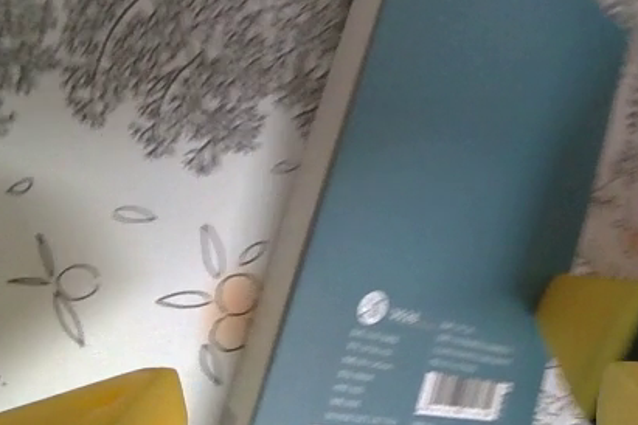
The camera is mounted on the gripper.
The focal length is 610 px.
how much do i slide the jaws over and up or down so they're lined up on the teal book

Right: 17 millimeters, then up: 6 millimeters.

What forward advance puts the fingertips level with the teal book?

59 millimeters.

